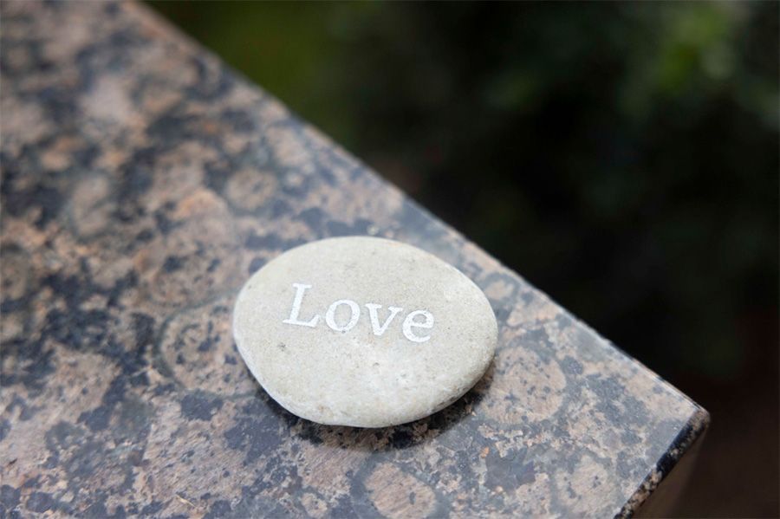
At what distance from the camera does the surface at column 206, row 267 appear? I'd say 28.6 cm.
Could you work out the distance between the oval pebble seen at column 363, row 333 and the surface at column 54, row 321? roughly 8.0 cm
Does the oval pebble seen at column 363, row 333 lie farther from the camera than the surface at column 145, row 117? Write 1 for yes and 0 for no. 0
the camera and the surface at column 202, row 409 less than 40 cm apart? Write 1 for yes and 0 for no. 1
